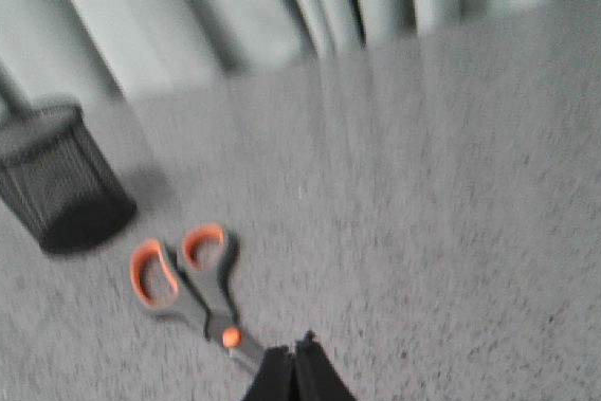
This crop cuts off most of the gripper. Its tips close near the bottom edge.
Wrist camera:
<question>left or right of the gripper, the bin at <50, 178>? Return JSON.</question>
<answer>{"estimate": "left"}</answer>
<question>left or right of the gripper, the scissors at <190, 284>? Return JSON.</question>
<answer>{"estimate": "left"}</answer>
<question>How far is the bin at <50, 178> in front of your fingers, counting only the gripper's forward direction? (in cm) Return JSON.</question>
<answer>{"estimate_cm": 27.3}</answer>
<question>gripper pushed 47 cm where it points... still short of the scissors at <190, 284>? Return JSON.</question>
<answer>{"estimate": false}</answer>
